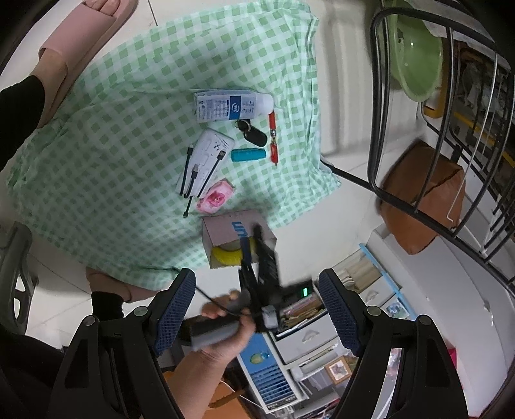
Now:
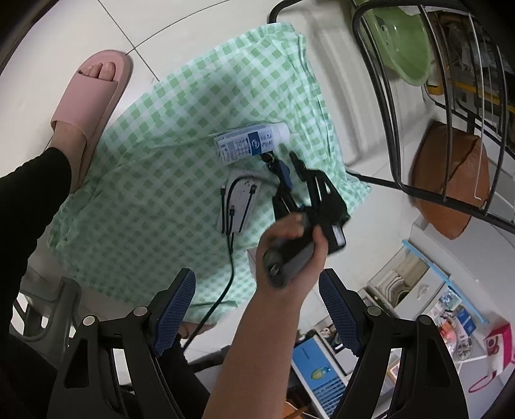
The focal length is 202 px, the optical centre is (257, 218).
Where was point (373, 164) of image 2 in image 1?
[349, 161]
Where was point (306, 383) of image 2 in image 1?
[245, 366]
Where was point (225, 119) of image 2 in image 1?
[211, 77]
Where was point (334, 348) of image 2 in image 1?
[275, 335]
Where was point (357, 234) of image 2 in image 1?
[317, 225]
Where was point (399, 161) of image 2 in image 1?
[377, 164]
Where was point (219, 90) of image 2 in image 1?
[214, 47]
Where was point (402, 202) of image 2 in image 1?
[368, 207]
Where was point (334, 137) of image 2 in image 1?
[317, 123]
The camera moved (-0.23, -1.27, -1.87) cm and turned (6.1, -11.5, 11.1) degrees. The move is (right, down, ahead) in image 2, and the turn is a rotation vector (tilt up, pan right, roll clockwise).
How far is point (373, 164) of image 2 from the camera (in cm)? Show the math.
Match in image 1: (349, 161)
Lens distortion: too large to triangulate
Estimated depth ≈ 51.7 cm
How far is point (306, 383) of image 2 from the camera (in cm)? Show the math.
Match in image 1: (245, 366)
Lens distortion: too large to triangulate
Estimated depth ≈ 77.1 cm
